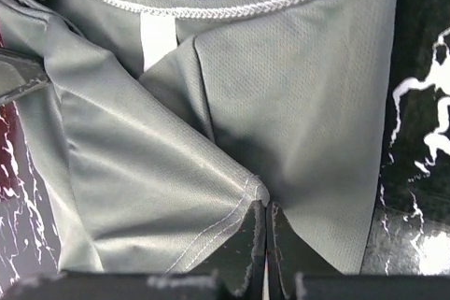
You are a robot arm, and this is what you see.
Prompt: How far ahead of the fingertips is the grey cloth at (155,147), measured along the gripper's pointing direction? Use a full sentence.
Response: Depth-wise, along the approach, the grey cloth at (155,147) lies in front of the fingers by 0.047 m.

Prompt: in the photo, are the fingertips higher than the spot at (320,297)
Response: Yes.

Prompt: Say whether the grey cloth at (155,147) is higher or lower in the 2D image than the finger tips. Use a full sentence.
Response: The grey cloth at (155,147) is higher in the 2D image.

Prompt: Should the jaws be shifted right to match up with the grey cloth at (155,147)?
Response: no

